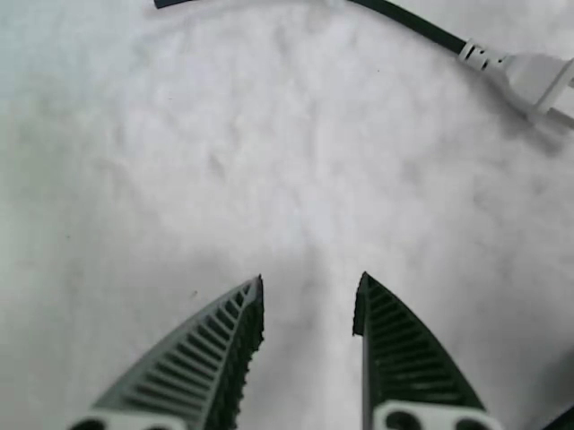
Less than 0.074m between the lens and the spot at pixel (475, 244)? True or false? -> False.
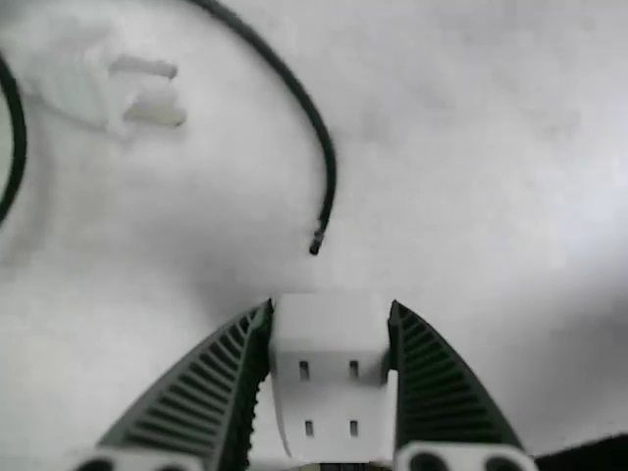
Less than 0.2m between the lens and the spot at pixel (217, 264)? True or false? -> True.
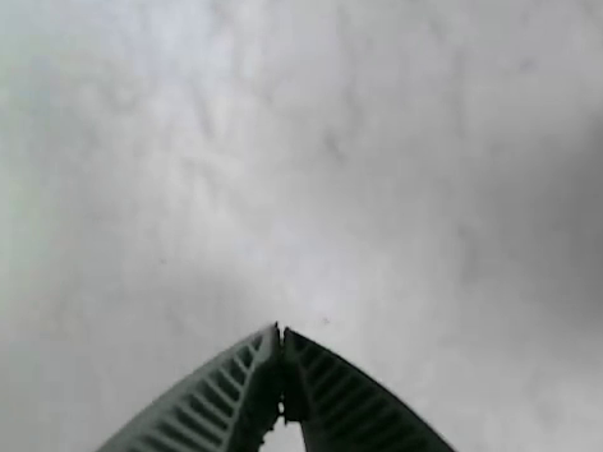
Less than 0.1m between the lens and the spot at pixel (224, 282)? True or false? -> False.
